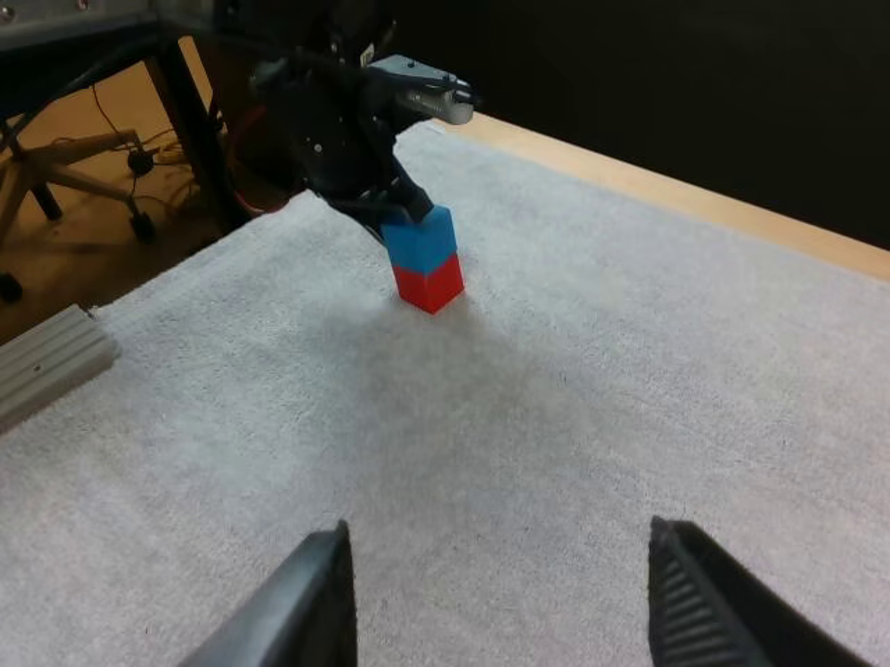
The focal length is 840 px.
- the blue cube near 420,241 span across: 5.3 centimetres
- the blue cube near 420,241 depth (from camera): 62.9 centimetres
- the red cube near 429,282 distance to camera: 65.7 centimetres
